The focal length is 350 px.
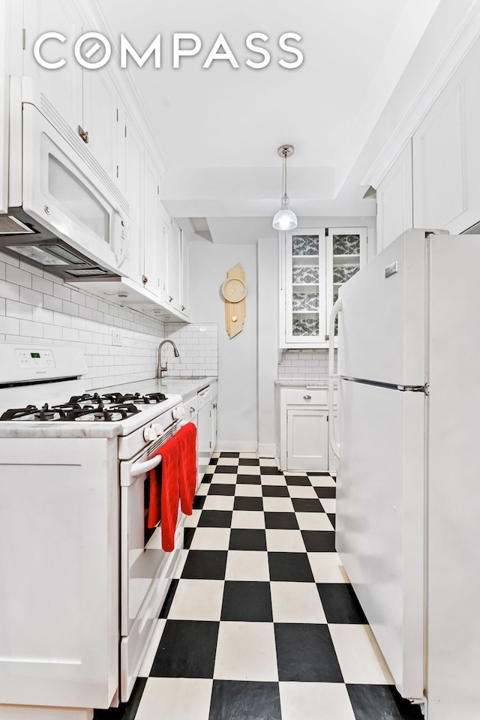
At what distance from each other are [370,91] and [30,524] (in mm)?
2539

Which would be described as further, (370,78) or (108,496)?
(370,78)

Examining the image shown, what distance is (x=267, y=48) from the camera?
1696 mm

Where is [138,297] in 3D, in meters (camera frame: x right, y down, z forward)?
(-0.67, -0.41, 2.28)

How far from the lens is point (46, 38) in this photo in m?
1.19

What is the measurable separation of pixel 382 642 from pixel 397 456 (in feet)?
2.18

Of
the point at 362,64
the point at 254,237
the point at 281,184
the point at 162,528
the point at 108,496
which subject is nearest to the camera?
the point at 108,496

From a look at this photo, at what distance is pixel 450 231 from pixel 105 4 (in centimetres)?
175

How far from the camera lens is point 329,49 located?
1667mm

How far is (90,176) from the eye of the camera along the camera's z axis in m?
1.41

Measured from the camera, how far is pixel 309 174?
2734 mm

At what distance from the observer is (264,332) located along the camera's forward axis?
12.7 ft

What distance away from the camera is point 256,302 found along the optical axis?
399 cm

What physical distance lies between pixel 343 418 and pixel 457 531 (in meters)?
0.76

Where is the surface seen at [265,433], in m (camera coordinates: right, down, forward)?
(0.29, 0.83, 3.87)

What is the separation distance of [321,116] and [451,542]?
235cm

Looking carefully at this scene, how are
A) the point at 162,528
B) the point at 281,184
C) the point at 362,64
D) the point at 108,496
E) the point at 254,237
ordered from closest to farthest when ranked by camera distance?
1. the point at 108,496
2. the point at 162,528
3. the point at 362,64
4. the point at 281,184
5. the point at 254,237

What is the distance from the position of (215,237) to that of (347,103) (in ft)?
6.57

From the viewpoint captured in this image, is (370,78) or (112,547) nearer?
(112,547)

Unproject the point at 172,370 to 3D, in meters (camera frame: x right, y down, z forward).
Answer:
(-0.78, 0.13, 3.99)

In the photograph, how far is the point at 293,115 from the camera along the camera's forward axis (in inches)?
84.0

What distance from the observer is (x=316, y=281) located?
3.48 meters

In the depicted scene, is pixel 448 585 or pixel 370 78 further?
pixel 370 78
